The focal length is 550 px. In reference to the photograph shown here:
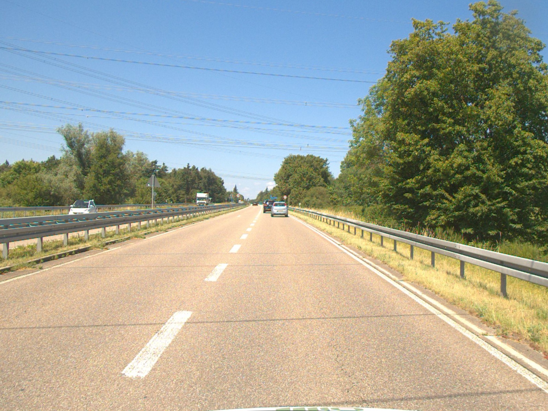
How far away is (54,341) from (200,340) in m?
1.58

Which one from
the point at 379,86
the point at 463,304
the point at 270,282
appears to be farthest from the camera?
the point at 379,86

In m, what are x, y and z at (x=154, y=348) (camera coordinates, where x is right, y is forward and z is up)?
(-1.26, 5.87, -1.43)

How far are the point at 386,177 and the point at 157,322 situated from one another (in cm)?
2726

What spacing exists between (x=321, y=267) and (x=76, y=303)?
6.17 meters

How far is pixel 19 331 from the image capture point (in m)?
6.62

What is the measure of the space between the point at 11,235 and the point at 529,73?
68.3ft

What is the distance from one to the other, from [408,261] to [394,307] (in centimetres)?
590

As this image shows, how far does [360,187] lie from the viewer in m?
37.1

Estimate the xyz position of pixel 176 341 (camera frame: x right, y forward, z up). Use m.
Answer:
(-1.07, 6.12, -1.43)

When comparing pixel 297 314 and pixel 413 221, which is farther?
pixel 413 221

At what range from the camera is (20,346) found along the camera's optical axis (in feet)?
19.4

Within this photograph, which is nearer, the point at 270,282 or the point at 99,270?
the point at 270,282

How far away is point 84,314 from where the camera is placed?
756cm

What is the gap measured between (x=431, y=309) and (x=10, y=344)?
5.47 m

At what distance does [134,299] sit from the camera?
8.65 meters

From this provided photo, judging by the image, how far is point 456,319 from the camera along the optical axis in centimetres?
720

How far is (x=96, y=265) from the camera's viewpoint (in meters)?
13.2

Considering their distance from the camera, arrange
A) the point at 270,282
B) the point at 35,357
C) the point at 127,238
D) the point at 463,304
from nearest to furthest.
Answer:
1. the point at 35,357
2. the point at 463,304
3. the point at 270,282
4. the point at 127,238

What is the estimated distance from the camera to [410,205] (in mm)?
26876

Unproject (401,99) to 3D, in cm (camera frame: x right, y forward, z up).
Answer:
(653, 2806, 518)

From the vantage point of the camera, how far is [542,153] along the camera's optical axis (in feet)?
74.6

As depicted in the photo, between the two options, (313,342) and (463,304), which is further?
(463,304)
